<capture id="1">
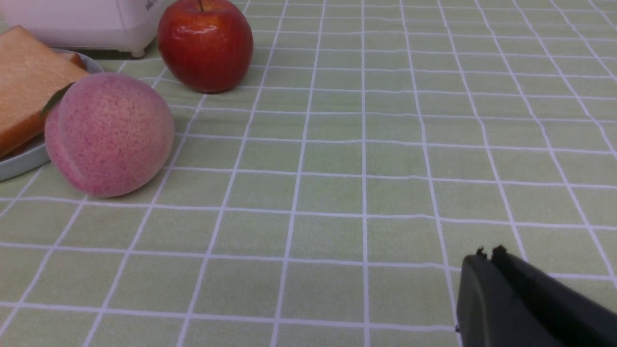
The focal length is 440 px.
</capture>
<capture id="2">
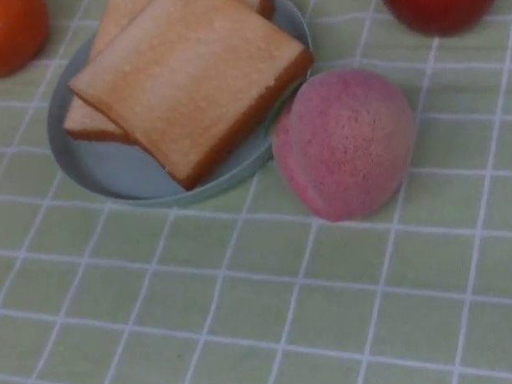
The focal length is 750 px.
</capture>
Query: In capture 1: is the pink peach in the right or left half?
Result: left
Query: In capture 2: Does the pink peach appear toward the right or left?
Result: right
